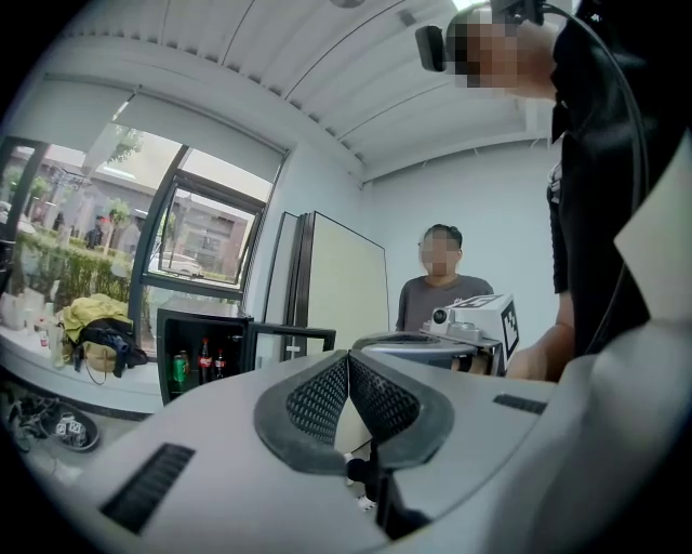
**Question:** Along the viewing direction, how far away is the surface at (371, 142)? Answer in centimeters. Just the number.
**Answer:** 150.4

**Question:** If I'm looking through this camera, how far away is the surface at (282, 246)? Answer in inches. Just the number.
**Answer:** 46.8

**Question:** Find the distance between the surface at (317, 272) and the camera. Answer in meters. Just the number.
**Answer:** 1.011

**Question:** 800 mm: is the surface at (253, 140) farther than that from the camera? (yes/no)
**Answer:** Yes.

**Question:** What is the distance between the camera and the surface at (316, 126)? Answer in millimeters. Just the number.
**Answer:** 1322

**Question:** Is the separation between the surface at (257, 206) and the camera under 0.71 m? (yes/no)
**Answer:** No.

